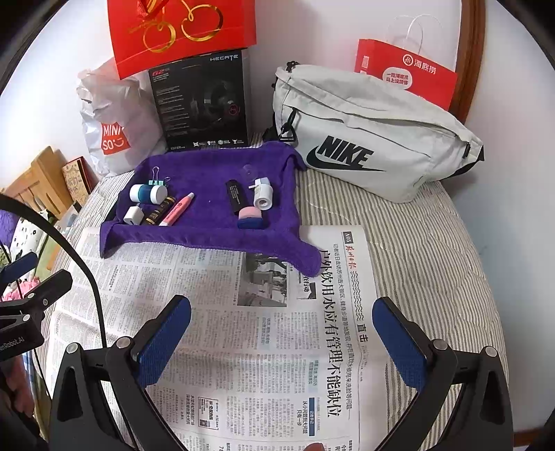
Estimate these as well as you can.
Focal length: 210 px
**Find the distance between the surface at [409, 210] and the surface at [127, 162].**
around 637 mm

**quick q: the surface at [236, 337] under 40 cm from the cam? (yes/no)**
yes

